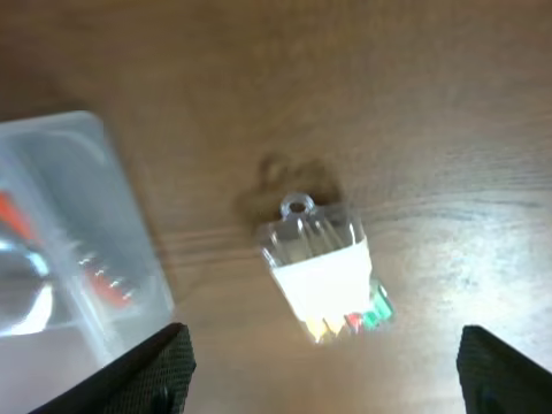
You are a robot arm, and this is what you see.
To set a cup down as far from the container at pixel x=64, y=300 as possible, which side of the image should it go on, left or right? right
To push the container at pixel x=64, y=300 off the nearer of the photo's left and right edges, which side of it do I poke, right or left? right
